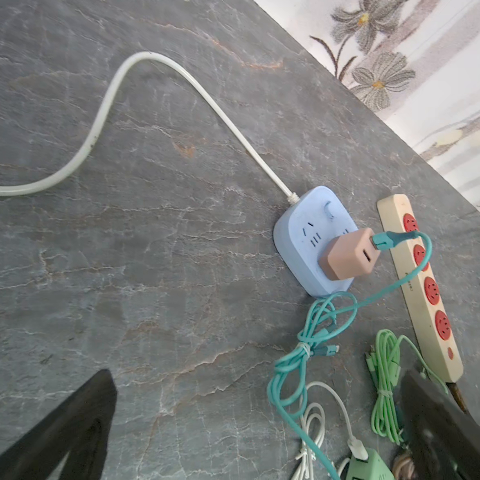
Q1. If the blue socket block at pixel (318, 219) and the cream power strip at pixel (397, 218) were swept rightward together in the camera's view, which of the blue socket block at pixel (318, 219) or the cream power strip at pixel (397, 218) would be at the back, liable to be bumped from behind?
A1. the blue socket block

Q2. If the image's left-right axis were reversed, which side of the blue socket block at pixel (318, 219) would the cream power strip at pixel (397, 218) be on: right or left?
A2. left

